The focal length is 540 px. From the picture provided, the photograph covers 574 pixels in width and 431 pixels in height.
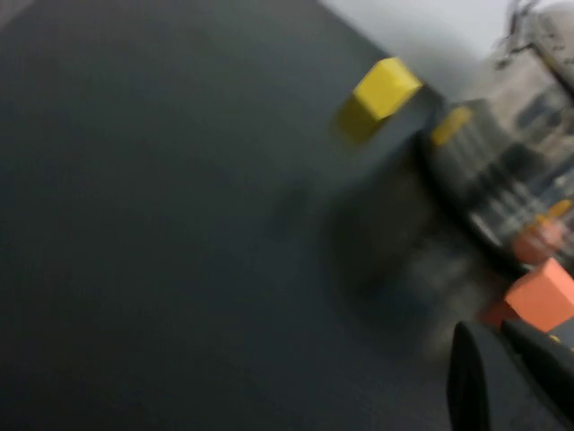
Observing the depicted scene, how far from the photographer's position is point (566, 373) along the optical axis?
3.46 inches

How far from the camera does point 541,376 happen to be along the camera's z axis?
9.2 centimetres

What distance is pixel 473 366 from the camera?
95 millimetres

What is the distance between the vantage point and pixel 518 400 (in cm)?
8.0

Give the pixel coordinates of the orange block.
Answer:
(542, 291)

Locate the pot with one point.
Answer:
(511,170)
